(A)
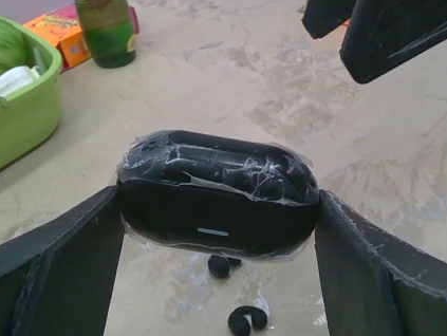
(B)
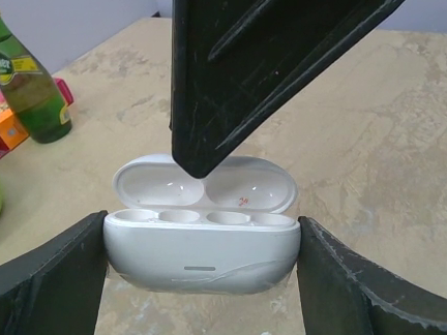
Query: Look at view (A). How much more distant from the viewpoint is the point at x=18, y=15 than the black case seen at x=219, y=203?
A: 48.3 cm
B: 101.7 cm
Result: A
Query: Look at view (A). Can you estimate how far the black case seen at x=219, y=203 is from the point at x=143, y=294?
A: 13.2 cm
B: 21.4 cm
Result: B
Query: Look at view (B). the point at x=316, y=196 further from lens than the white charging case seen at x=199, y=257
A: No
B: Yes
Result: B
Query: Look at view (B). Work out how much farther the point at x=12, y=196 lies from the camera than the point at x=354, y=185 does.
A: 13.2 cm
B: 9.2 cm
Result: B
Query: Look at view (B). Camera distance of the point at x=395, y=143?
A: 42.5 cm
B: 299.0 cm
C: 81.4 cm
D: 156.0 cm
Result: A
